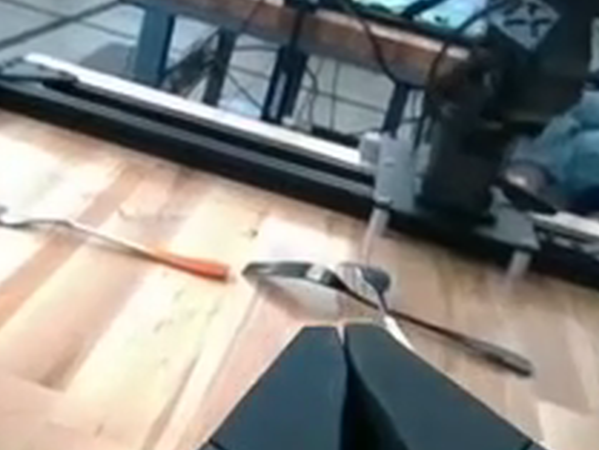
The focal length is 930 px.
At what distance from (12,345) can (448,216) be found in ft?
1.240

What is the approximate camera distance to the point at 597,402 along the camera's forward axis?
52.7 cm

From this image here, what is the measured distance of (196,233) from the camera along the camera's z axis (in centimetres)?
59.4

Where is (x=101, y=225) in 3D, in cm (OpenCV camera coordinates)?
(-12.2, 0.0, 56.9)

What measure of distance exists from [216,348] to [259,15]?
1.311 m

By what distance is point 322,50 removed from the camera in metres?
1.703

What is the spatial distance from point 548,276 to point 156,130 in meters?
0.318

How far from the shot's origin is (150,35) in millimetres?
1773

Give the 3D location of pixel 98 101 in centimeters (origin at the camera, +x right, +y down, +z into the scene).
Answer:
(-16.8, -10.3, 76.8)

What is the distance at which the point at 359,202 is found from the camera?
27.80 inches

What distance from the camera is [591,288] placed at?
69.9cm

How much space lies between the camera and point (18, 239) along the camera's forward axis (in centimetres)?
51.7

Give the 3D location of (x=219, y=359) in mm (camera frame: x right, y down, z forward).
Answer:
(-40, 66, 457)

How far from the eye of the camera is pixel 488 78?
66.2 centimetres

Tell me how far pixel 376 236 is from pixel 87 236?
0.223 meters

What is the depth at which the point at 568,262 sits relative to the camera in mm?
699

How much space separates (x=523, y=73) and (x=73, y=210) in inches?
12.52
